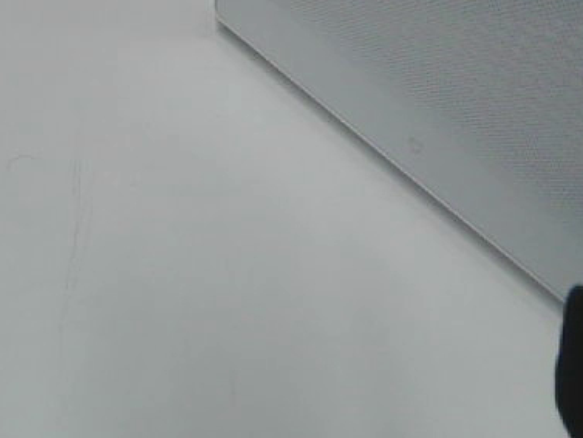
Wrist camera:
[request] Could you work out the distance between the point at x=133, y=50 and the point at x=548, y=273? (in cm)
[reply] About 30.1 cm
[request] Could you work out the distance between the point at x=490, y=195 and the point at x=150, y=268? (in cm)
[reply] About 18.9 cm
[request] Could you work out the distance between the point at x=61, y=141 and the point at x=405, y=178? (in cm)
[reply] About 21.4 cm
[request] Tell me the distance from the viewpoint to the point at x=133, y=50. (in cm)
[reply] About 51.5 cm
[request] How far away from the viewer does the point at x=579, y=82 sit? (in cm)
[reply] About 33.7 cm
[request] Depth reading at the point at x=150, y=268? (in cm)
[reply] About 41.6 cm
